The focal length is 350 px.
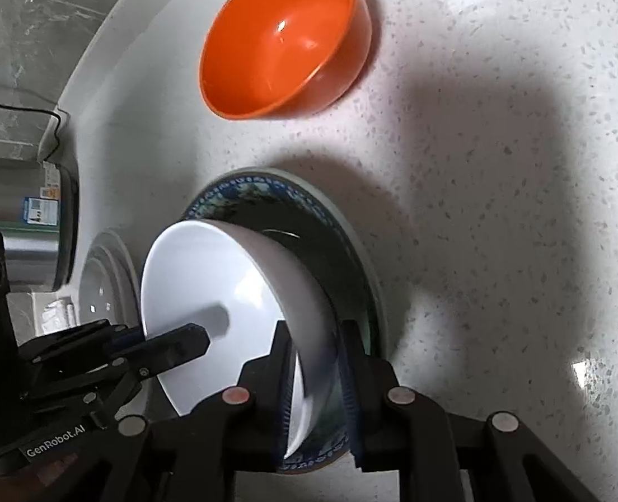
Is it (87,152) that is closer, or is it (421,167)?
(421,167)

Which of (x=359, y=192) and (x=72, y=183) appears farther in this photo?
(x=72, y=183)

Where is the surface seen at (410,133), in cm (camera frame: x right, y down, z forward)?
(4.7, -5.4, 14.5)

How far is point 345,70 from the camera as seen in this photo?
0.440 ft

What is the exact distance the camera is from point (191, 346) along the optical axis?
0.543ft

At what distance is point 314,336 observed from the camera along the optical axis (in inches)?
4.60

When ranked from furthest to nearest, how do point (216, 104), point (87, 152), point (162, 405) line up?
point (87, 152) > point (162, 405) > point (216, 104)

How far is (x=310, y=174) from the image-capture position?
179 mm

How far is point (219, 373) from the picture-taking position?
0.180 metres

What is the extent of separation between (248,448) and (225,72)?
0.646ft

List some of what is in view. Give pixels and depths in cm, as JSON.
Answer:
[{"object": "round lid", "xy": [104, 280], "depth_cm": 30.0}, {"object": "orange bowl", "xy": [284, 34], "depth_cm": 18.2}, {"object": "white bowl", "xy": [221, 292], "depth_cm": 18.1}, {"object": "steel pot", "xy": [26, 230], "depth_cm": 38.3}]

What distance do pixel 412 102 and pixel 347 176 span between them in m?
0.049

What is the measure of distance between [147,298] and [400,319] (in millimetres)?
132

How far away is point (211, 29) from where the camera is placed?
0.167 metres

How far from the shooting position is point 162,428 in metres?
0.068

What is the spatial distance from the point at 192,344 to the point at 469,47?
0.667 feet

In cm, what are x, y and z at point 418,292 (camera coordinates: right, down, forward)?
(4.8, 1.9, 14.3)

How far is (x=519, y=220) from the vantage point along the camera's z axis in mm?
116
